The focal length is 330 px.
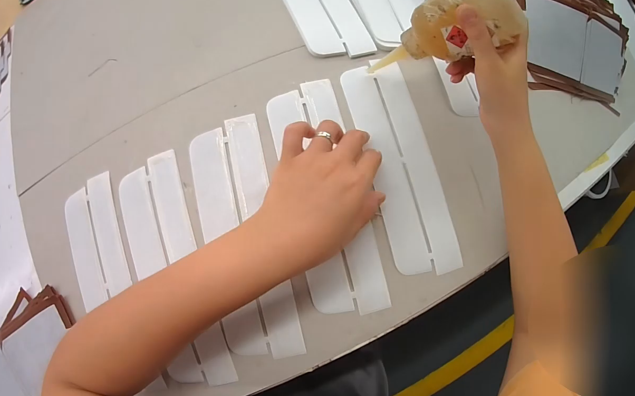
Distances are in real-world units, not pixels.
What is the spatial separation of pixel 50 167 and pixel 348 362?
0.487m

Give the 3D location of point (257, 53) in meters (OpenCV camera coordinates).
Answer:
(-0.061, -0.155, 0.318)

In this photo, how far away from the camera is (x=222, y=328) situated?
0.266 metres

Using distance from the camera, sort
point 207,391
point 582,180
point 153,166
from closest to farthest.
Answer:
1. point 207,391
2. point 153,166
3. point 582,180

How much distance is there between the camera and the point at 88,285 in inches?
10.32

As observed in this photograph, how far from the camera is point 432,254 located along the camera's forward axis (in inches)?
11.50

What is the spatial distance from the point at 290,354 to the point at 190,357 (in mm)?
95

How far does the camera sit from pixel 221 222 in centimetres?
28.5

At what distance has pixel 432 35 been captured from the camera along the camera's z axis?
0.763 feet

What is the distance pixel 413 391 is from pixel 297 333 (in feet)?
3.289

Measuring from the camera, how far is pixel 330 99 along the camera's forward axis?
12.30 inches

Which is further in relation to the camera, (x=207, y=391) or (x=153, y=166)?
(x=153, y=166)

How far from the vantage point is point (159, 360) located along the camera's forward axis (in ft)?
0.601

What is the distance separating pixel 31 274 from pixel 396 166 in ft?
1.382

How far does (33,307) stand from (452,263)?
0.455 meters

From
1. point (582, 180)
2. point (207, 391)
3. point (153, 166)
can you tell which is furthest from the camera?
point (582, 180)

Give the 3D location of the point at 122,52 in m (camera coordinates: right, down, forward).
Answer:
(-0.228, -0.180, 0.308)

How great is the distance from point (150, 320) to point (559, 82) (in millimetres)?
543

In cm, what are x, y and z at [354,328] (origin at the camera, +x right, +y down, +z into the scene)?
(3.5, 11.7, 27.6)

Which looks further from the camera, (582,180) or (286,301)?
(582,180)

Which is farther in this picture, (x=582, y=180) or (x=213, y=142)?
(x=582, y=180)

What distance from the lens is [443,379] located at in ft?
3.269

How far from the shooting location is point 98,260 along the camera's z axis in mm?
268
